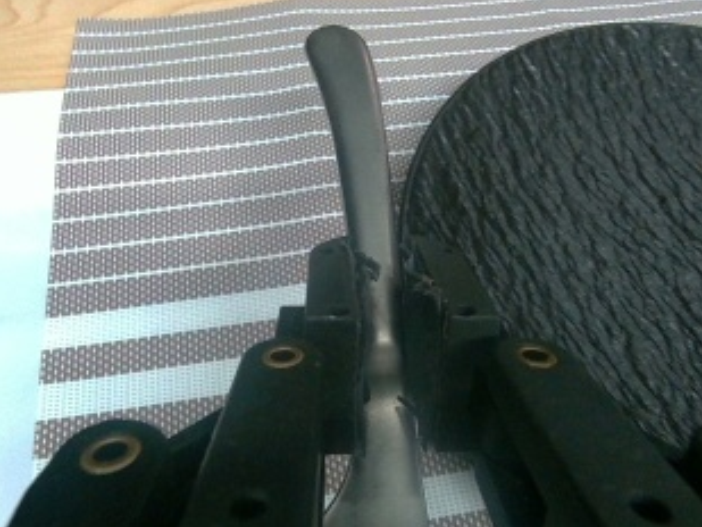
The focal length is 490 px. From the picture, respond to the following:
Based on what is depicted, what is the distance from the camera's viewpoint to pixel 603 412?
0.061 metres

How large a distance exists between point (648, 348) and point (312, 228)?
0.118 meters

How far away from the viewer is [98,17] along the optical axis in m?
0.246

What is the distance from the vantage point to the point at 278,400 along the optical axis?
6.3cm

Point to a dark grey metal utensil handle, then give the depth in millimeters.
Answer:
[360, 162], 111 millimeters

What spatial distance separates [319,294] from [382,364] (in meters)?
0.020

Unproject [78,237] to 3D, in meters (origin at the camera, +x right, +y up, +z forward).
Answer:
(-0.099, 0.009, 0.174)

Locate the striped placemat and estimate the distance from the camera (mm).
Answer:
[196,219], 180 mm

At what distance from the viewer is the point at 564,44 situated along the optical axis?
194mm

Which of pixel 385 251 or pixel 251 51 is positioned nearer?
pixel 385 251

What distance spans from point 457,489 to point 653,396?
0.067 meters

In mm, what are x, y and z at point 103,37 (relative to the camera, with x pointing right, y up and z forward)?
(-113, 103, 219)

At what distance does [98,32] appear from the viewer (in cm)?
22.0

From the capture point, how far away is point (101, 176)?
7.28 inches

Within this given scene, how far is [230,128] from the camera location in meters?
0.198

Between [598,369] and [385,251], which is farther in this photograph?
[598,369]

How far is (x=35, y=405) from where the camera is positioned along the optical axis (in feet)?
0.491

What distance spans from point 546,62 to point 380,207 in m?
0.126

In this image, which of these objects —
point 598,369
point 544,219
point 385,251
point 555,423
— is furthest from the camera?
point 544,219

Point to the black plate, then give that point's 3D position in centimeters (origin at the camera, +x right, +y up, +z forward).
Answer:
(634, 207), at (10.2, 2.0, 18.0)
